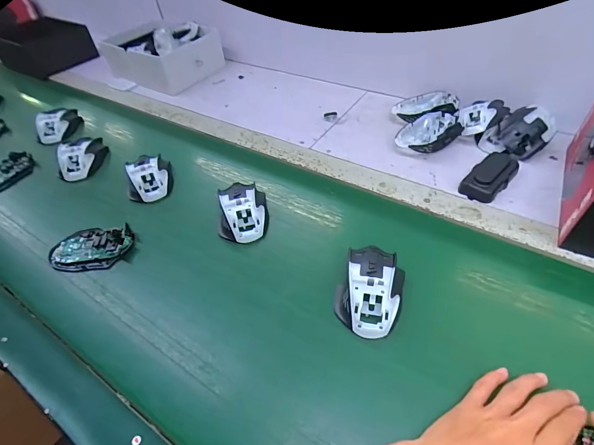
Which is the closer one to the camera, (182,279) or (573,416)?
(573,416)

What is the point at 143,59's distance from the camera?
78.8cm

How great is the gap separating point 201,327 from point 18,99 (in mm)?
1186

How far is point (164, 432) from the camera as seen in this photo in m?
0.331

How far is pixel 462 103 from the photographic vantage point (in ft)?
2.080

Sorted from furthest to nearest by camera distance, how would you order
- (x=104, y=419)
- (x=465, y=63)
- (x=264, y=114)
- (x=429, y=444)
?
(x=264, y=114), (x=465, y=63), (x=104, y=419), (x=429, y=444)

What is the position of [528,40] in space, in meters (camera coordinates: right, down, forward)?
(0.391, -0.307, 0.578)

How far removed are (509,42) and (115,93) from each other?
33.29 inches

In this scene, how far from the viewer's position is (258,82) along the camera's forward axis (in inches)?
32.29

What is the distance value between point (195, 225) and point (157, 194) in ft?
0.336

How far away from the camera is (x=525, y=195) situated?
0.507m

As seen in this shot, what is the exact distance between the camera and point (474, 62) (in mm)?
620

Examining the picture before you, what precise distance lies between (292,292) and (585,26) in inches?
25.62

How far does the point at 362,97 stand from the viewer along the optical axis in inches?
28.86

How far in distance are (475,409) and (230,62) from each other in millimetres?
908

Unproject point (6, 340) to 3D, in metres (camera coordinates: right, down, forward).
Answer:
(-0.342, 0.139, 0.404)

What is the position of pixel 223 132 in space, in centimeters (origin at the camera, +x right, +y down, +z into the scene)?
(-14.5, -17.9, 68.0)

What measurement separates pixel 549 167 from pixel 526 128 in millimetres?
72

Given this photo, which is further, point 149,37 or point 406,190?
point 149,37

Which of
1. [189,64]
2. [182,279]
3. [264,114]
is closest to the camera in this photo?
[182,279]

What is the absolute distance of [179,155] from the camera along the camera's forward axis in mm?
638

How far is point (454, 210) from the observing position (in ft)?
1.607

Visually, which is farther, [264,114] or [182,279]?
[264,114]
